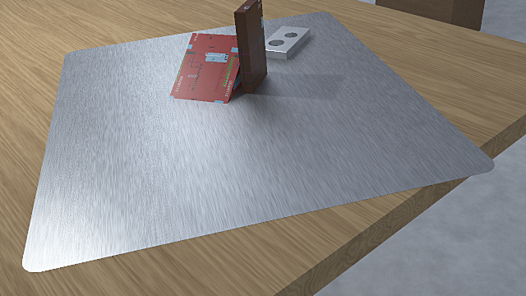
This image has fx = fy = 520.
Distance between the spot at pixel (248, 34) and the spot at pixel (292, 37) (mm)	183
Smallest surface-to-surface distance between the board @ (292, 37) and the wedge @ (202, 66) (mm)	50
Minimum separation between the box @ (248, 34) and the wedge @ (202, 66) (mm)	8
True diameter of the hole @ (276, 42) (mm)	23
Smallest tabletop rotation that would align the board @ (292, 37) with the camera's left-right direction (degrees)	65
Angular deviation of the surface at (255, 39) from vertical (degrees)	0
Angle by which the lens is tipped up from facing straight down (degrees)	56
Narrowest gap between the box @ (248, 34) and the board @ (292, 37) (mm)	49
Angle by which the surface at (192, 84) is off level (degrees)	31
